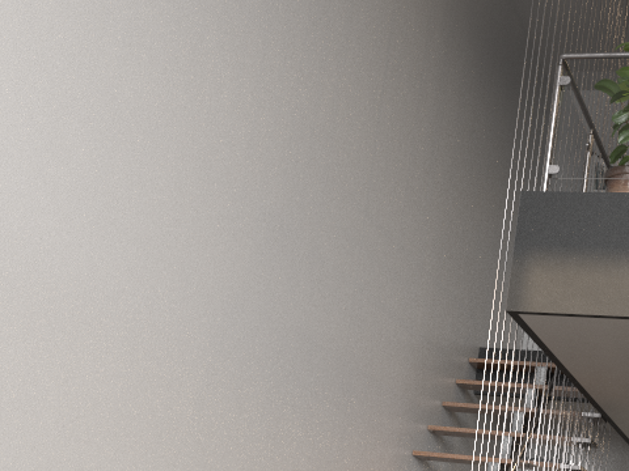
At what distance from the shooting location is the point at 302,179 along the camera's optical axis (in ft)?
20.4

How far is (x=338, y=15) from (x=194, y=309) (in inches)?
83.8

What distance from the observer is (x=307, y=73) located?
626cm

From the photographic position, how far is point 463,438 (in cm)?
875

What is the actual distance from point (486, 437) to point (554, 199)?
283 cm

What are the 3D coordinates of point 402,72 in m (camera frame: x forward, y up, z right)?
(7.47, 0.98, 0.56)

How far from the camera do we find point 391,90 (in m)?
7.30

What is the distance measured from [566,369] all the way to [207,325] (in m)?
2.30

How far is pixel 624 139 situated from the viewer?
5.64m

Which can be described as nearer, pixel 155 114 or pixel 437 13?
pixel 155 114

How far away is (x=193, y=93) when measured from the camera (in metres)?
5.26

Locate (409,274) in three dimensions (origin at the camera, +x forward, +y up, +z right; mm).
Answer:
(7627, -244, 617)

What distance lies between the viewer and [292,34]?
611 centimetres

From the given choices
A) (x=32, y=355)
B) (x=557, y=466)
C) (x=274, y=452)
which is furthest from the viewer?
(x=557, y=466)

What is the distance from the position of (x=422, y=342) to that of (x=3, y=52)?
4.27 meters

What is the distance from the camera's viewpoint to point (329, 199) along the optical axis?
651 centimetres

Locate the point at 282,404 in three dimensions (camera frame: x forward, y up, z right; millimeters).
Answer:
(5994, -868, -176)

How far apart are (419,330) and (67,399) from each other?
378cm

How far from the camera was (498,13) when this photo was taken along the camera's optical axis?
9244 millimetres

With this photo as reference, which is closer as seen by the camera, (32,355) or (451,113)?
(32,355)

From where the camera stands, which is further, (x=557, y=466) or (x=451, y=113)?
(x=451, y=113)

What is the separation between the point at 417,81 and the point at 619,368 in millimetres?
2410

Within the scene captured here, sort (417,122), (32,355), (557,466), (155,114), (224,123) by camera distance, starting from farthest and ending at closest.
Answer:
(417,122) > (557,466) > (224,123) > (155,114) > (32,355)
